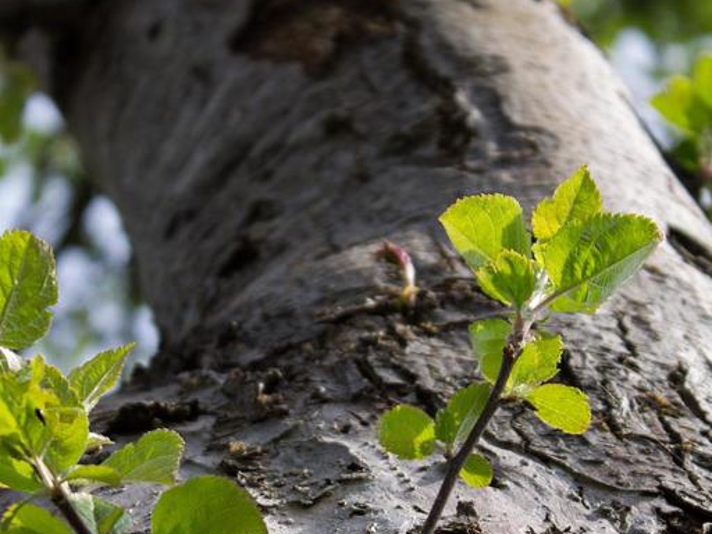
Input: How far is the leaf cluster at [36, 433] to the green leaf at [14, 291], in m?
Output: 0.041
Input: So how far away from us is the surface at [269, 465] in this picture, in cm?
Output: 52.5
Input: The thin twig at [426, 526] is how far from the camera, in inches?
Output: 17.7
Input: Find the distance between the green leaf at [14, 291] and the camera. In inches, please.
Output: 18.2
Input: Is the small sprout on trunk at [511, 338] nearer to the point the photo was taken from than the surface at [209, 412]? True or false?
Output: true
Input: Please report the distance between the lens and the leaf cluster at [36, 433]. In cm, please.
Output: 43.9
